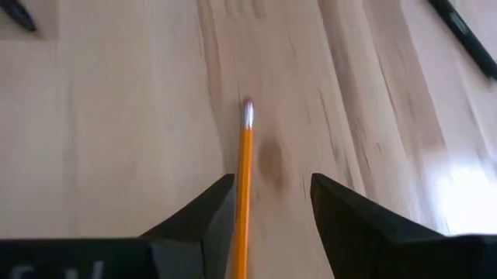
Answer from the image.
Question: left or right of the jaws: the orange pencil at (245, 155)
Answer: left

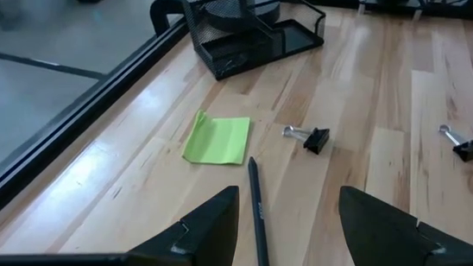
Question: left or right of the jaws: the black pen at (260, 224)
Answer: left

